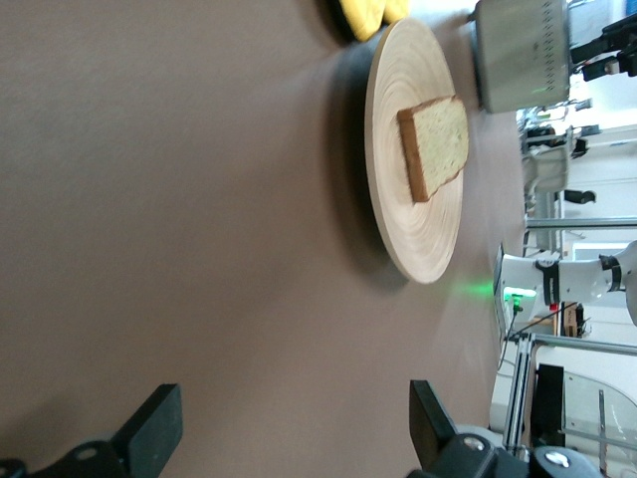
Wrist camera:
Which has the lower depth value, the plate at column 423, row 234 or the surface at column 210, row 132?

surface at column 210, row 132

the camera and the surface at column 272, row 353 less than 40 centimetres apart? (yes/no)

yes

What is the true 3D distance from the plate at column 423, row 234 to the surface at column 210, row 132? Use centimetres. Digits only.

33.6

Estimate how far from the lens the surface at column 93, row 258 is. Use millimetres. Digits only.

180

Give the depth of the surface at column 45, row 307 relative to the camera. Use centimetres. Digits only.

16.3

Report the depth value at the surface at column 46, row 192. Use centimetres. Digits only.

16.5

